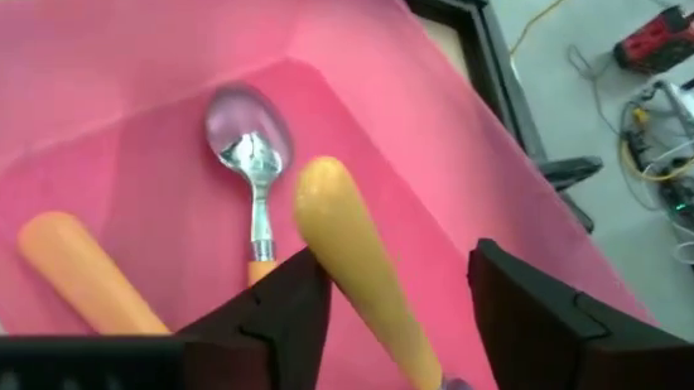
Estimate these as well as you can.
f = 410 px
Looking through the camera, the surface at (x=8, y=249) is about 6 inches away.
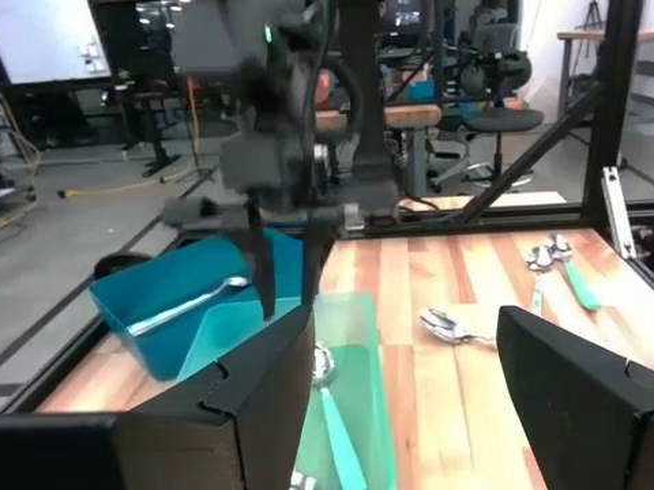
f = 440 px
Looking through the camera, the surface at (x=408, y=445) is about 15 inches away.
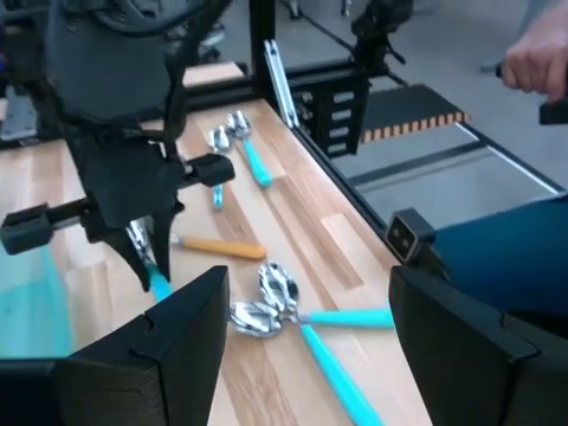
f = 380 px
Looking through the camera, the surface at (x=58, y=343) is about 14 inches away.
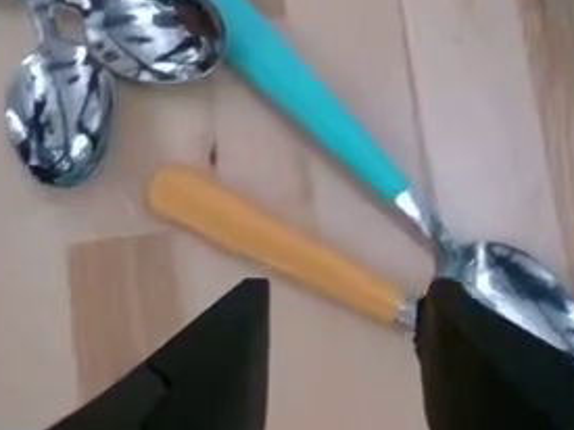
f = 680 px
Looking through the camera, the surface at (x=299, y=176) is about 10 inches away.
